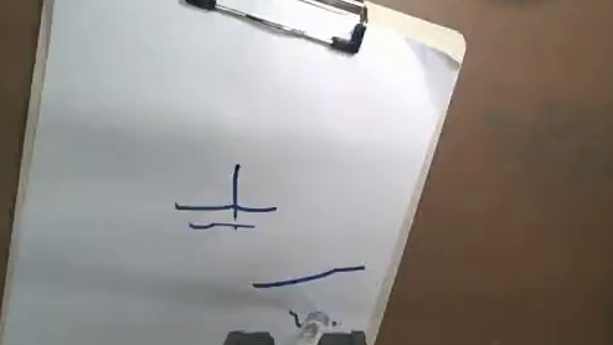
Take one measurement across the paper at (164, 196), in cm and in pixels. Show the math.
Physical size ~ 22.1 cm
Opposite edges: (20, 177), (408, 230)
Size in pixels = sqrt((408 - 20)**2 + (230 - 177)**2) = 392 px
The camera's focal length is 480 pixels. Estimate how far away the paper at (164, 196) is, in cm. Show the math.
Distance from the camera = focal length * physical size / size in pixels = 480 * 22.1 / 392 = 27.1 cm
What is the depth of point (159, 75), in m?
0.251
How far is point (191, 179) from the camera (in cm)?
26.8
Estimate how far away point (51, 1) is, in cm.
23.5
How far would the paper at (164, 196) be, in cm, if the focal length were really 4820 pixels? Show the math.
Distance from the camera = focal length * physical size / size in pixels = 4820 * 22.1 / 392 = 271.7 cm
